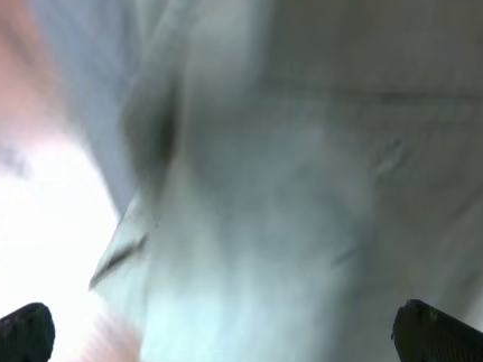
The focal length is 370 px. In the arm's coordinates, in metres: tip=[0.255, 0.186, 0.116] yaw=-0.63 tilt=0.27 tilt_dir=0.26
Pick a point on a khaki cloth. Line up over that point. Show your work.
Khaki cloth: pixel (314, 158)
Where the gripper would land: (200, 242)
Gap right in the image ≈ 0.047 m
Gap up in the image ≈ 0.033 m
Image right, in the arm's axes = (cos(yaw), sin(yaw)) = (cos(-0.63), sin(-0.63)) = (0.808, -0.589)
Image up, in the arm's axes = (-sin(yaw), cos(yaw)) = (0.589, 0.808)
Move = gap right × image right + gap up × image up = 0.047 × (0.808, -0.589) + 0.033 × (0.589, 0.808) = (0.057, -0.001) m
Target = tip + move = (0.255, 0.186) + (0.057, -0.001) = (0.312, 0.185) m
Distance to move = √(0.057² + (-0.001)²) = 0.057 m
Lined up before the move (within 0.02 m)? 0.057 ≥ 0.02, so no
